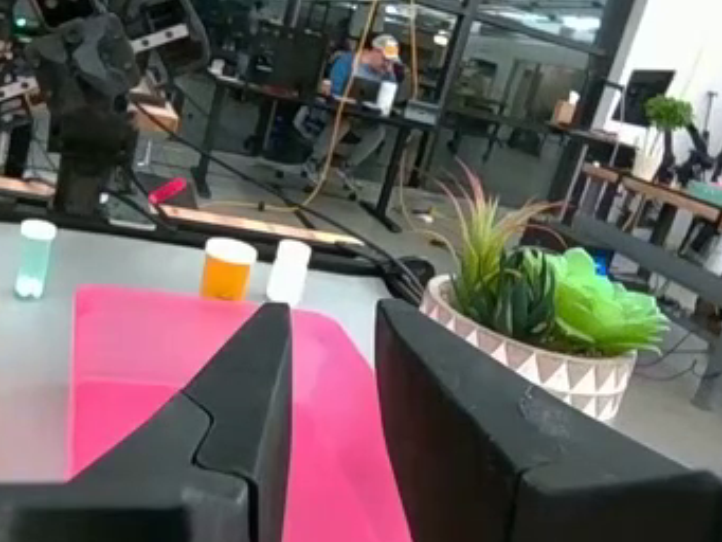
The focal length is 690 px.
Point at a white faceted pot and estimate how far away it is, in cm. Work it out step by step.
Location: (587, 382)
Edge pixels: (422, 305), (625, 390)
Size in the image = sqrt((625 - 422)^2 + (390 - 305)^2) = 220 px
True size ≈ 12.2 cm
Depth = focal length * true size / size in the image = 690 * 12.2 / 220 = 38.3 cm
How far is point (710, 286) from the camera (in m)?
2.93
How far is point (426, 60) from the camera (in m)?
4.79
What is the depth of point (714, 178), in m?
3.49
